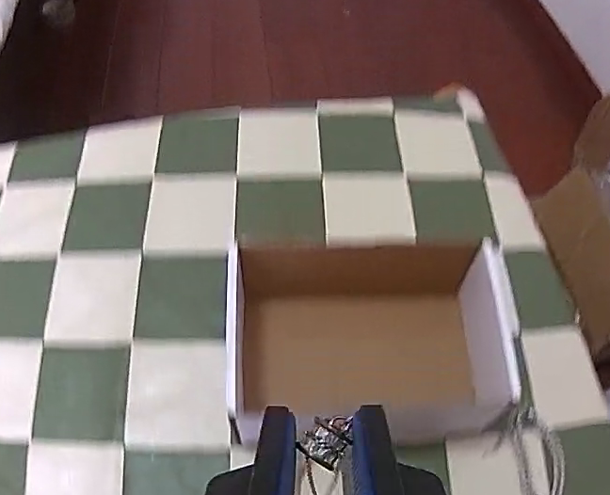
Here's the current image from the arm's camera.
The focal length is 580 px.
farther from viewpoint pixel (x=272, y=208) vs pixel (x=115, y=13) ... pixel (x=115, y=13)
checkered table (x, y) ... (x=88, y=311)
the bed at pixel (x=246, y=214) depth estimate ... no bed visible
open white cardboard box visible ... yep
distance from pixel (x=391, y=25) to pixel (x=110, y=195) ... 106.1 centimeters
